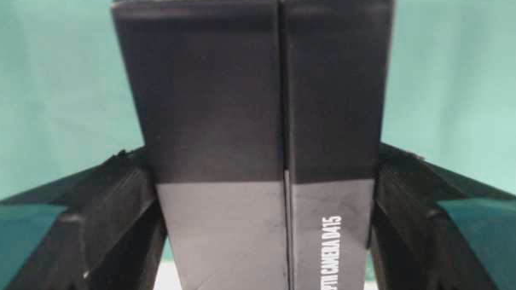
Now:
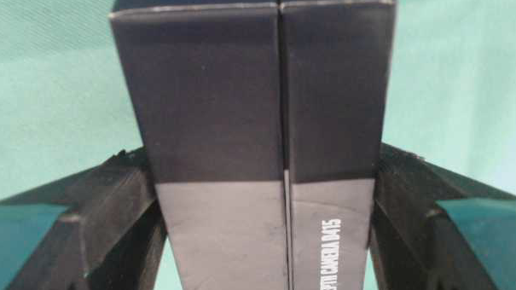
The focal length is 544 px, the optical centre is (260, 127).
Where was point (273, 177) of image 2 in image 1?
moved
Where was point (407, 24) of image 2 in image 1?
out of view
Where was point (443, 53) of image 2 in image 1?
[429, 11]
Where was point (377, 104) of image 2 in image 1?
moved
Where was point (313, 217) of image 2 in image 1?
moved
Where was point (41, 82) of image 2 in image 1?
out of view
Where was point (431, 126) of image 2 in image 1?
[416, 72]
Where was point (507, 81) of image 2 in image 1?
[479, 43]
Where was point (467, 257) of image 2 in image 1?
on the gripper
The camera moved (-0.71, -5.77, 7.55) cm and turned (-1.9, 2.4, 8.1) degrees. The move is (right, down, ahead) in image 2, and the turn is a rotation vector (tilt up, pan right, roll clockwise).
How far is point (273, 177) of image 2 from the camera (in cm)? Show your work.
Same point in image 1: it moved, so can't triangulate
Estimated depth ≈ 12.3 cm
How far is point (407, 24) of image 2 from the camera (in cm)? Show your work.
Same point in image 1: out of view, so can't triangulate
Estimated depth ≈ 23.4 cm
